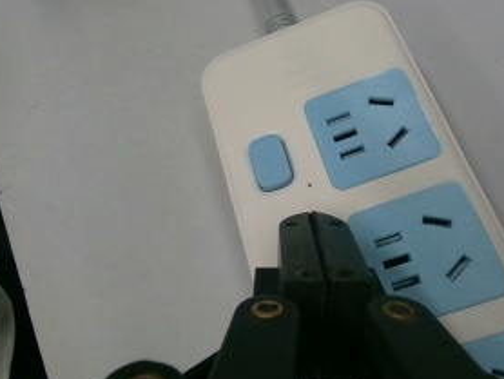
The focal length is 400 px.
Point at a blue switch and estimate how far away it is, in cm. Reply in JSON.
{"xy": [271, 162], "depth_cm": 12.5}
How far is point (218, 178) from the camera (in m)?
0.162
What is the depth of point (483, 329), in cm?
9.9
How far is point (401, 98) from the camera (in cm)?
12.3
